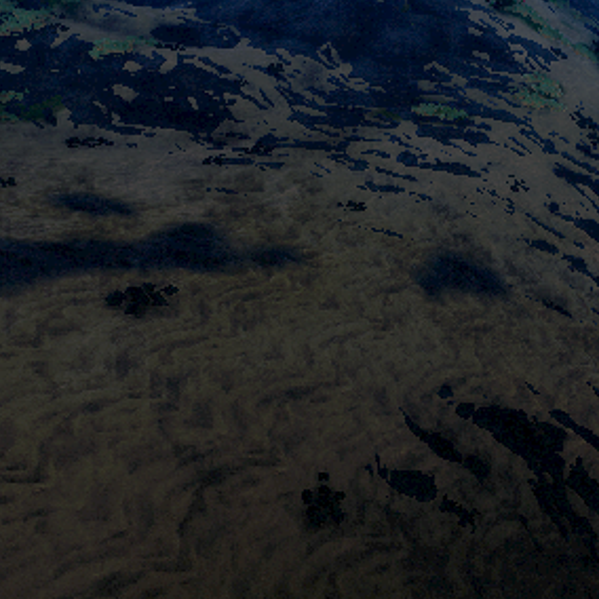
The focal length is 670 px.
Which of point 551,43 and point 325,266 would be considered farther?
point 551,43

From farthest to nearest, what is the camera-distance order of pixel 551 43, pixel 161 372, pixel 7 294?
pixel 551 43 > pixel 7 294 > pixel 161 372

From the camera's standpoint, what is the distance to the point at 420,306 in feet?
30.9

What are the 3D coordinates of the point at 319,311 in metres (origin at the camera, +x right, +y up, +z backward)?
(0.32, -0.18, -8.95)

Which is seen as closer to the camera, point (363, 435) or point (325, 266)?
point (363, 435)

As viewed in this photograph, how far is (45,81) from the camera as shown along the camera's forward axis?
1730 centimetres

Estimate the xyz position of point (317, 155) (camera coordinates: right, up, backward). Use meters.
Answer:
(0.48, 2.85, -14.11)

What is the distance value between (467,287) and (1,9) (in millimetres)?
16003

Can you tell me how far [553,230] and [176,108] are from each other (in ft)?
29.4

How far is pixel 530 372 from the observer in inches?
339

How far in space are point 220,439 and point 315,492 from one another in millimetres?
1054

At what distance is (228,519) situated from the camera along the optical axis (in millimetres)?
6016

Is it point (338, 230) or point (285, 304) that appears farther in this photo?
point (338, 230)

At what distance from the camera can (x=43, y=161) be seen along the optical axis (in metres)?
13.4

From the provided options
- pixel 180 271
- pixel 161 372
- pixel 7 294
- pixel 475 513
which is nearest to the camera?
pixel 475 513

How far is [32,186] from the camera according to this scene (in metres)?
11.9

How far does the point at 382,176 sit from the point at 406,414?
259 inches

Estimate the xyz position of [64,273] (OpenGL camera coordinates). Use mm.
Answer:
(-2764, 264, -9088)

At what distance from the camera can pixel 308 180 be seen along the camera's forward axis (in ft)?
42.2

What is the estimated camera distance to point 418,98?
16.7 meters

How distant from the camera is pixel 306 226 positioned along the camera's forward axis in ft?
36.3

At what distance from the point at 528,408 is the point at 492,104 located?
10220 millimetres

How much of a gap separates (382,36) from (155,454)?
16400 millimetres
